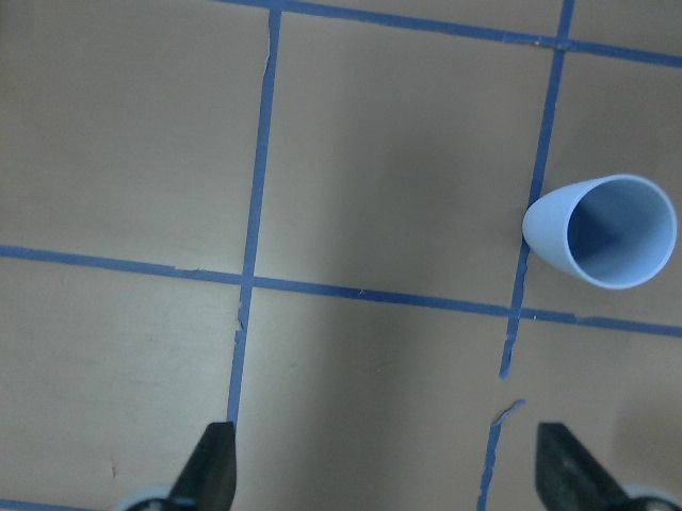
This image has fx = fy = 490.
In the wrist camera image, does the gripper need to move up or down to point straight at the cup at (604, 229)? up
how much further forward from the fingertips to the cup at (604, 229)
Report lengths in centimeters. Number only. 25.3
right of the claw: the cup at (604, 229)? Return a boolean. True
